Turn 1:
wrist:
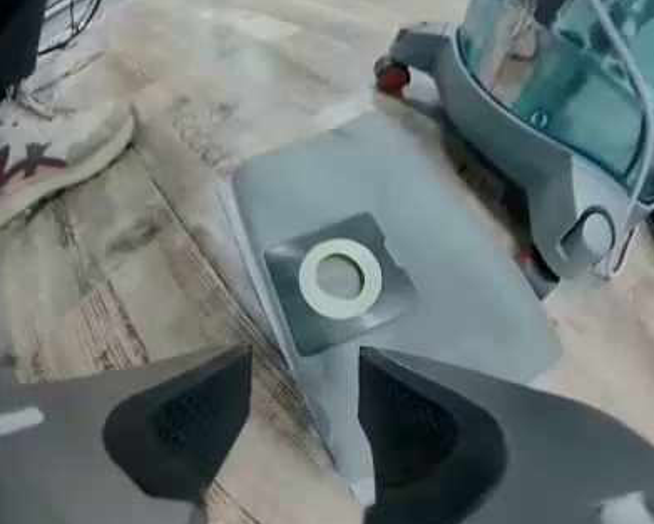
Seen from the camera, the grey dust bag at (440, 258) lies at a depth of 225 mm.
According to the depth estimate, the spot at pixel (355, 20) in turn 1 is 405 mm from the camera.
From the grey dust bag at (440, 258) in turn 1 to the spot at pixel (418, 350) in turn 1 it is 84 mm.
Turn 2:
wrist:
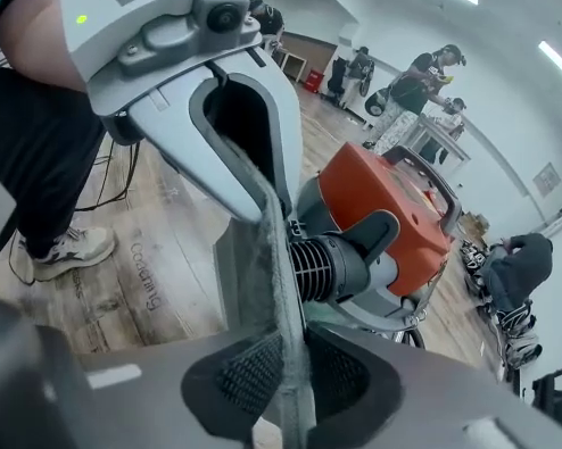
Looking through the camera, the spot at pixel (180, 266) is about 447 mm away.
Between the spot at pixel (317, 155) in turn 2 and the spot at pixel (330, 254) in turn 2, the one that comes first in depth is the spot at pixel (330, 254) in turn 2.
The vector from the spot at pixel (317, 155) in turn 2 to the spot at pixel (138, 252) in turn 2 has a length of 1203 mm.
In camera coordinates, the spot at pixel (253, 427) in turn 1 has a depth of 176 mm.
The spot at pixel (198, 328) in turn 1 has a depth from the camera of 195 mm.
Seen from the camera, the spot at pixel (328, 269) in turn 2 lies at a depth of 125 mm.
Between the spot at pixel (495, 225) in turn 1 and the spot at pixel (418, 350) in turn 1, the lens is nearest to the spot at pixel (418, 350) in turn 1.
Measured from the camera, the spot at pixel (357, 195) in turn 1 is 245 mm away.
